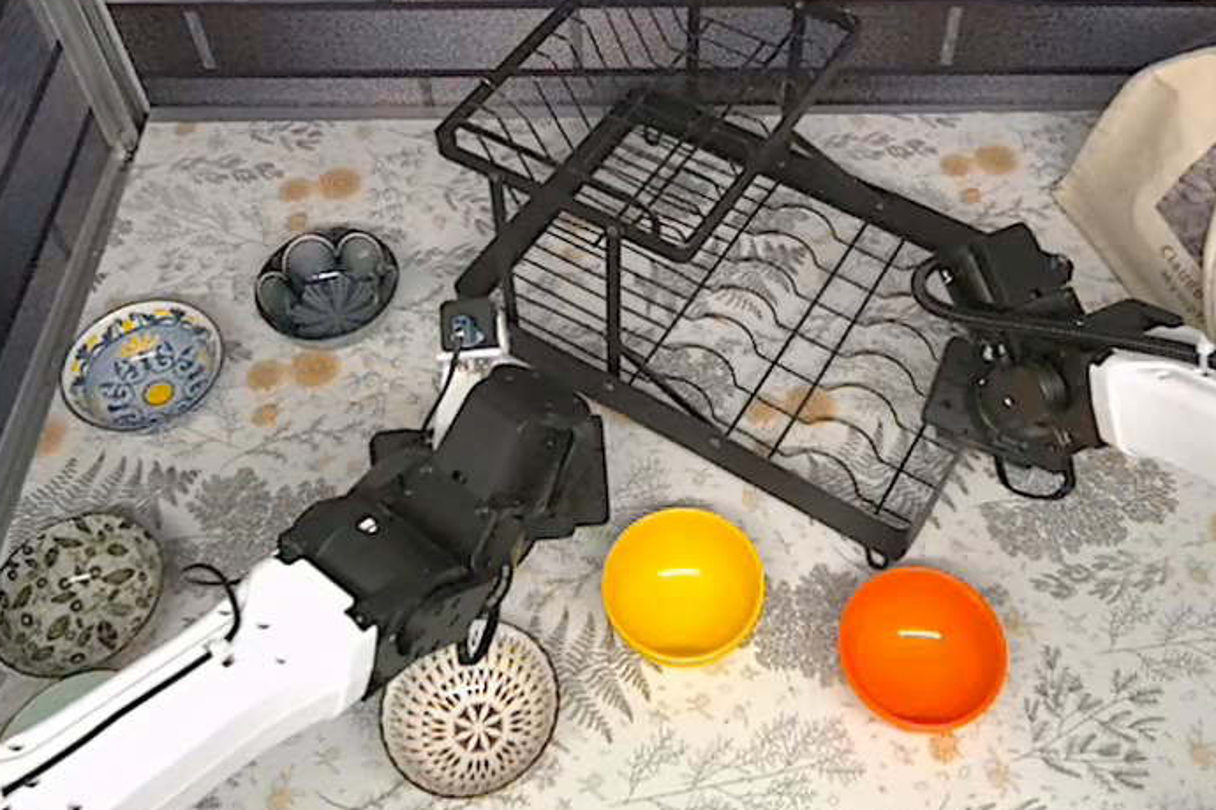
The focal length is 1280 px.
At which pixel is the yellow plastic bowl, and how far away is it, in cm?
(681, 587), 90.4 cm
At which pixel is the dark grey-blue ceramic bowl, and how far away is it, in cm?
(319, 282), 107.8 cm
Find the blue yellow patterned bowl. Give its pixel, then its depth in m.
(145, 363), 1.041 m
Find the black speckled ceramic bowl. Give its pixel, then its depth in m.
(96, 581), 0.920 m
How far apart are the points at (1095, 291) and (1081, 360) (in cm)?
45.4
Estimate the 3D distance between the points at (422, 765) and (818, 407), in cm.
39.6
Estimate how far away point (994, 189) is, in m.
1.180
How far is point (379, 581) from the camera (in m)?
0.573
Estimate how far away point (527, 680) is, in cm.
85.9
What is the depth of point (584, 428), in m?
0.647
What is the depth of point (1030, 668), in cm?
89.9
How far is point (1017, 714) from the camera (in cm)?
87.8
